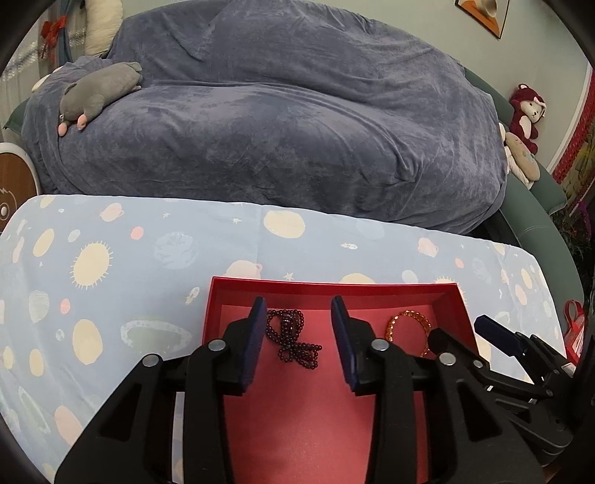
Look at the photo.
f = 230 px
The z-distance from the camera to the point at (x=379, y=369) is 2.7 in.
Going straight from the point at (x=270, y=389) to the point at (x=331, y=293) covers 3.7 in.
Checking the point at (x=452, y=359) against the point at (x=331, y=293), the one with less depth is the point at (x=452, y=359).
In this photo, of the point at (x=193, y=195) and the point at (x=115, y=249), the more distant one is the point at (x=193, y=195).
